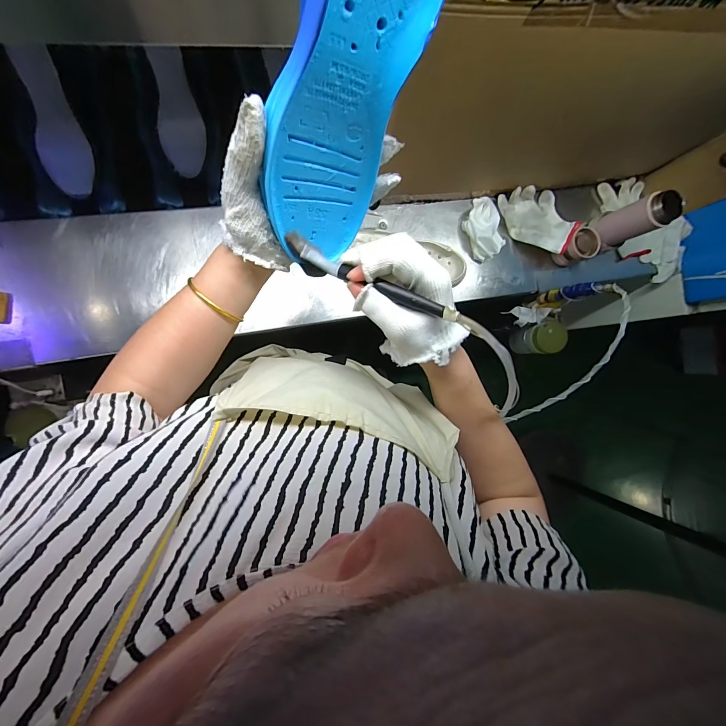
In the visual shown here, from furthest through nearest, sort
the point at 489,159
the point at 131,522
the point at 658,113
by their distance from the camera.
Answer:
1. the point at 489,159
2. the point at 658,113
3. the point at 131,522

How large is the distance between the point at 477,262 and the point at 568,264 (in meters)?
0.22

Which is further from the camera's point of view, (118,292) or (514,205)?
(514,205)

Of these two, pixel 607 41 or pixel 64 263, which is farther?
pixel 64 263

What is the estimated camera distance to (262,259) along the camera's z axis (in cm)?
30.8

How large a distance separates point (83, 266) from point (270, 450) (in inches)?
23.97

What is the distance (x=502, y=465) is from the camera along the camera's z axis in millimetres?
347

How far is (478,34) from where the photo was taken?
634 millimetres

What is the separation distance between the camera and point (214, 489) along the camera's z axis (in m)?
0.21

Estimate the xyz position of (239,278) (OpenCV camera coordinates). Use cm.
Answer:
(-11.4, -7.8, 31.5)

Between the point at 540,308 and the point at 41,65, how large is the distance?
1.04 meters

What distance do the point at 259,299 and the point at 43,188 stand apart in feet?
1.35

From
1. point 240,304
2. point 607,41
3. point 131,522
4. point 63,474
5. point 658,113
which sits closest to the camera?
point 131,522

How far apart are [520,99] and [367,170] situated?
0.56 meters

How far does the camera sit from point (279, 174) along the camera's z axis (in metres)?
0.27

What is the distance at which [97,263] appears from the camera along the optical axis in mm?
602

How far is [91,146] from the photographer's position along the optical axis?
61.5cm

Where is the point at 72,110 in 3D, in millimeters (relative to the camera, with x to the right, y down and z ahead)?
(-500, -434, 588)

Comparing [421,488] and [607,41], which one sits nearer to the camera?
[421,488]

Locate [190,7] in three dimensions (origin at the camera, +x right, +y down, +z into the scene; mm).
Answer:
(-268, -554, 532)

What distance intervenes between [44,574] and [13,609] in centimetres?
1.4

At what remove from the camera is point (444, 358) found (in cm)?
28.9

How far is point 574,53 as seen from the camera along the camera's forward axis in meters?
0.55
